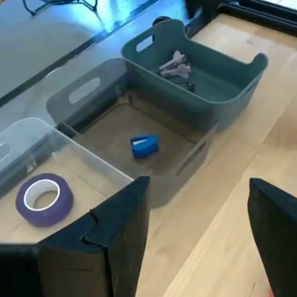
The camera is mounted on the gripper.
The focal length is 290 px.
Could you estimate how far the small blue stapler at (144,146) is from the camera?
a: 402 mm
b: 567 mm
Answer:
a
Could you estimate how far the purple roll at (45,197) is from the camera?
a: 192 mm
b: 710 mm
c: 369 mm
Answer:
c
How far should the hand move laterally to line up with the purple roll at (45,197)?
a: 173 mm to the right
b: 173 mm to the left
Answer:
b
Do you need to move left to be aligned with the small blue stapler at (144,146)?
a: Yes
b: No
Answer:
a
